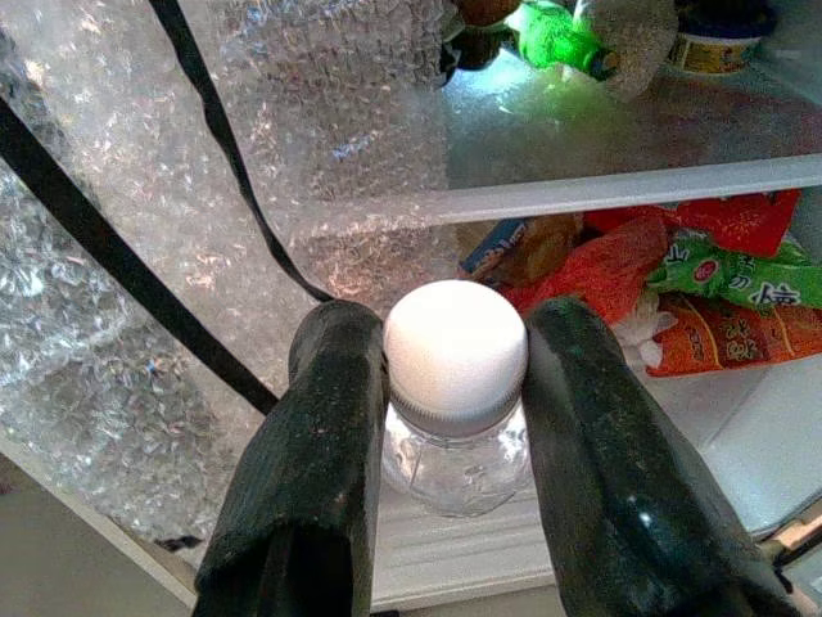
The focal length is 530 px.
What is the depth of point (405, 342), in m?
0.09
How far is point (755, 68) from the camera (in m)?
0.52
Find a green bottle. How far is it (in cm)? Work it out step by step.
Location: (552, 39)
Opposite edges: (543, 67), (579, 22)
Size in pixels = √((579 - 543)² + (67 - 22)²) = 58 px
Actual size ≈ 5.4 cm
Distance = focal length × actual size / size in pixels = 530 × 5.4 / 58 = 49.3 cm
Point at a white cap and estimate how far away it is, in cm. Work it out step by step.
Location: (455, 346)
Opposite edges: (455, 280), (455, 436)
Size in pixels = 436 - 280 = 156 px
Actual size ≈ 2.8 cm
Distance = focal length × actual size / size in pixels = 530 × 2.8 / 156 = 9.5 cm
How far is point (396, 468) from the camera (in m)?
0.12
